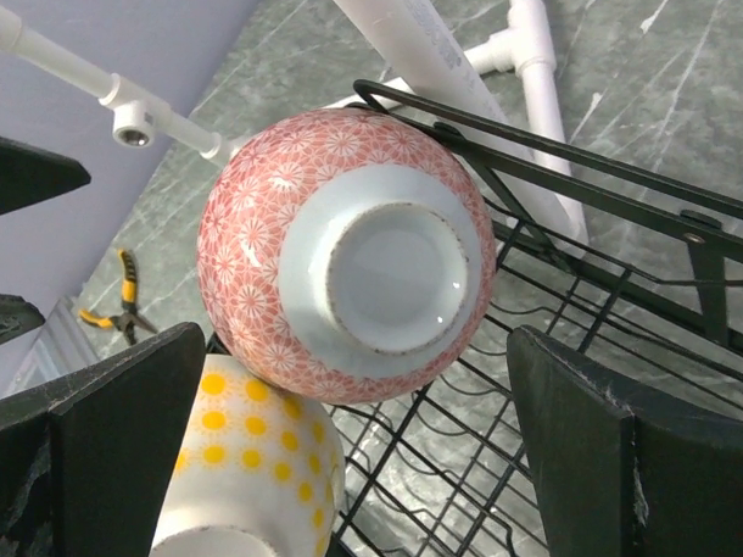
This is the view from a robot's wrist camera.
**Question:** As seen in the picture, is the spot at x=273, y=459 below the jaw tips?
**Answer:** Yes

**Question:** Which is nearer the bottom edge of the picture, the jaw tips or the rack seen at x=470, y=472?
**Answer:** The rack seen at x=470, y=472

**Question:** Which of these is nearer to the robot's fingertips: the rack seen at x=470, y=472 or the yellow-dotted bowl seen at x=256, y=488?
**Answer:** The yellow-dotted bowl

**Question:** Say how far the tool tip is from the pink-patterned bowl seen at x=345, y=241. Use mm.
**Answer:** Approximately 27 millimetres

